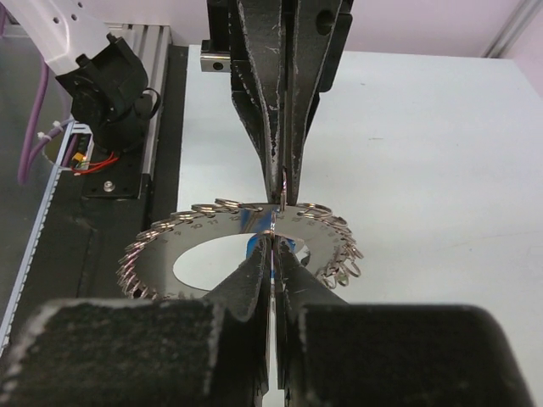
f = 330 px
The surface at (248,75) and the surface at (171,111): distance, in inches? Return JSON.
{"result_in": 16.3}
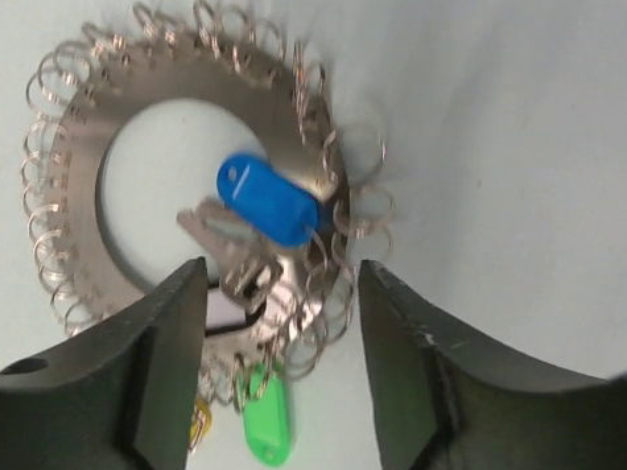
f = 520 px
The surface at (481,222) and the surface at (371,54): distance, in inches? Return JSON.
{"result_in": 2.9}
